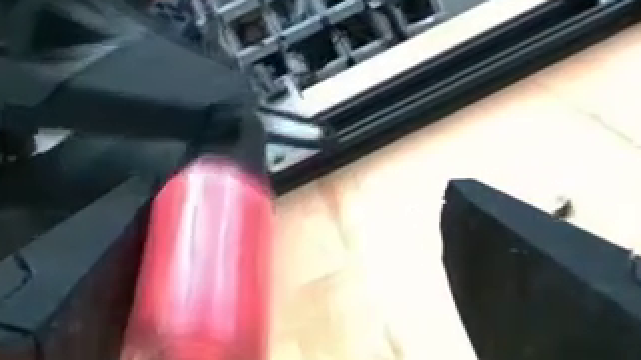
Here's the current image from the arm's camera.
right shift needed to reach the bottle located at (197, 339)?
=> No
